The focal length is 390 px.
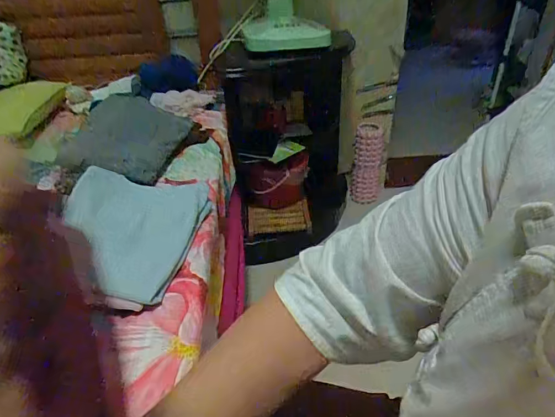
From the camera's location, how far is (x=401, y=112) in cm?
149.3

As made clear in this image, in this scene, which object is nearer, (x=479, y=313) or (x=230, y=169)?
(x=479, y=313)

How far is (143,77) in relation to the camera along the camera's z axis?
1323 mm

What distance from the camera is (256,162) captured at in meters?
1.175

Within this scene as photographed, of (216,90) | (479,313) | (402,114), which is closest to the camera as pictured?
(479,313)

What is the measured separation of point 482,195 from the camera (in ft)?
0.728

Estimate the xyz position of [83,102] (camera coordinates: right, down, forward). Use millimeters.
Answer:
(-574, -314, 1185)

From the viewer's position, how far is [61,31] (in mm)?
1087

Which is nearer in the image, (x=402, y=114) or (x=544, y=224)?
(x=544, y=224)

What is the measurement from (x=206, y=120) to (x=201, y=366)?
94.7 cm

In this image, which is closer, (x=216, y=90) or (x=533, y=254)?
(x=533, y=254)

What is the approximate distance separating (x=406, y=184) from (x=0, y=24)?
1.440m

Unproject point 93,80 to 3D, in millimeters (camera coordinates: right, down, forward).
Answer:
(-609, -423, 1321)

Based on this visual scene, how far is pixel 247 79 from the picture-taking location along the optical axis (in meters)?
1.030

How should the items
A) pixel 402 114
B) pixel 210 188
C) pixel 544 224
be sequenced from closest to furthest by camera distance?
pixel 544 224, pixel 210 188, pixel 402 114

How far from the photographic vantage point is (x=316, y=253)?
323 mm

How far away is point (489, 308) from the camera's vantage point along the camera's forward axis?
0.219 meters

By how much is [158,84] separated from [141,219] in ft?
2.700

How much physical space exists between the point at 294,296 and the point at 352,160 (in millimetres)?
1291

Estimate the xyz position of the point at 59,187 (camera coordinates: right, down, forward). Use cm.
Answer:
(-45.1, -4.4, 82.9)

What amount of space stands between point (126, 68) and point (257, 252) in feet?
2.445

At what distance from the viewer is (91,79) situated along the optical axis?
1.312 m

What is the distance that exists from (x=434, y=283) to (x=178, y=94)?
3.438ft
